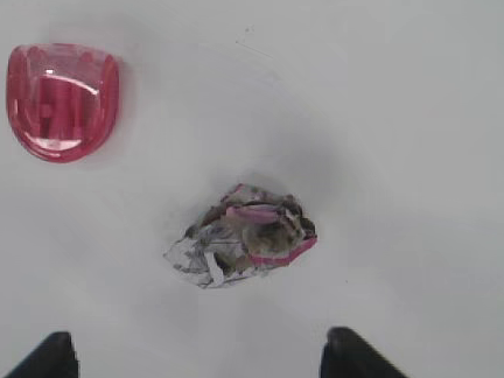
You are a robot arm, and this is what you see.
Is the glossy translucent pink plastic sharpener at x=61, y=99 small enough across to fit a 1.8 centimetres opening?
no
What distance separates the glossy translucent pink plastic sharpener at x=61, y=99 from the crumpled printed-paper wad at x=242, y=235? No need to be exact.
8 centimetres
